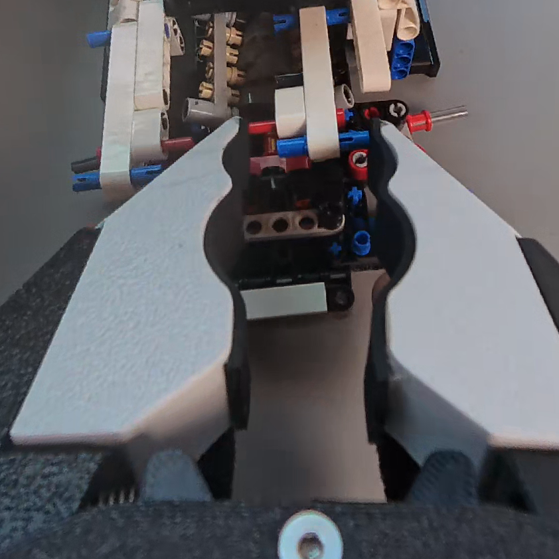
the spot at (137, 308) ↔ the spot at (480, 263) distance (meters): 0.054
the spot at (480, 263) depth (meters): 0.087
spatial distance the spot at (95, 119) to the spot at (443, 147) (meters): 0.130
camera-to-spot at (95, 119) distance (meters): 0.199
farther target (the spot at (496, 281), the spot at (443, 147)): spot at (443, 147)
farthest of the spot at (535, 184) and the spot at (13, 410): spot at (535, 184)
